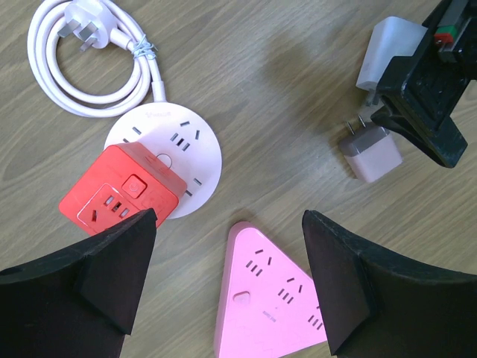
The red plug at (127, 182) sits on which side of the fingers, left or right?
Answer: left
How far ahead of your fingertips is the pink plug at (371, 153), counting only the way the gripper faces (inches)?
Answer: 4.1 inches
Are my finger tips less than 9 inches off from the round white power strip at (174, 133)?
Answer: yes
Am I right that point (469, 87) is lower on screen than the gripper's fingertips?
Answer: no
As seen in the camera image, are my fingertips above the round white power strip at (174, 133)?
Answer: no
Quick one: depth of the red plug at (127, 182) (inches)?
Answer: 7.4 inches
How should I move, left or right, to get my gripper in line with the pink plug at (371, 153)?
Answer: right
